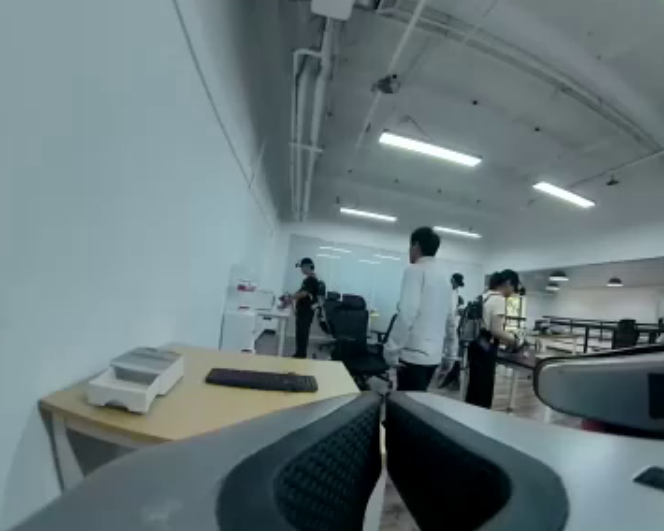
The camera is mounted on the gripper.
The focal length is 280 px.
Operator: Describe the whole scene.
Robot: A gripper's dark textured pads are in the foreground, with a light wooden desk holding a black keyboard and a grey and white tray-like item to the left. Several people stand further back near office chairs and tables. The room has pale walls and long bright lights on the ceiling.
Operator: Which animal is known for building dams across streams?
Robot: Beavers are known for building dams across streams.
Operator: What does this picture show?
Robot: It shows a bright office-like room where several people are standing, seen from behind a gripper with two dark pads.
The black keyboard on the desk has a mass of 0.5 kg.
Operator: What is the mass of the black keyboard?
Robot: The black keyboard has a mass of 0.5 kg.
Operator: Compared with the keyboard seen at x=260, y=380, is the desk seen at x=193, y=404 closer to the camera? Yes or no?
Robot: yes
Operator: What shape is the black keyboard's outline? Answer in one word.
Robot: Rectangular
